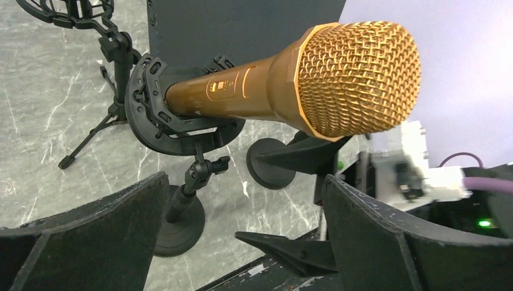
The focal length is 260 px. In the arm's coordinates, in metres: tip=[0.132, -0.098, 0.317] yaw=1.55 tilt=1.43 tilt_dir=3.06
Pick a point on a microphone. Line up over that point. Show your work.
Microphone: at (336, 87)
Spot straight below the gripper: (245, 177)
Error right in the image ≈ 0.003 m
Error up in the image ≈ 0.005 m
Image right, in the arm's axes = (cos(yaw), sin(yaw)) = (cos(1.55), sin(1.55)) = (0.021, 1.000)
Image up, in the arm's axes = (-sin(yaw), cos(yaw)) = (-1.000, 0.021)
Move = error right × image right + error up × image up = 0.003 × (0.021, 1.000) + 0.005 × (-1.000, 0.021) = (-0.005, 0.003) m
Target = tip + move = (0.132, -0.098) + (-0.005, 0.003) = (0.127, -0.095) m
Distance to move = √((-0.005)² + 0.003²) = 0.006 m
Already lined up (within 0.02 m)? 0.006 < 0.02, so yes
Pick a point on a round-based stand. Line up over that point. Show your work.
Round-based stand: at (273, 177)
Spot straight below the gripper: (245, 177)
Error right in the image ≈ 0.177 m
Error up in the image ≈ 0.150 m
Image right, in the arm's axes = (cos(yaw), sin(yaw)) = (cos(1.55), sin(1.55)) = (0.021, 1.000)
Image up, in the arm's axes = (-sin(yaw), cos(yaw)) = (-1.000, 0.021)
Move = error right × image right + error up × image up = 0.177 × (0.021, 1.000) + 0.150 × (-1.000, 0.021) = (-0.146, 0.180) m
Target = tip + move = (0.132, -0.098) + (-0.146, 0.180) = (-0.014, 0.082) m
Distance to move = √((-0.146)² + 0.180²) = 0.232 m
Already lined up (within 0.02 m)? 0.232 ≥ 0.02, so no
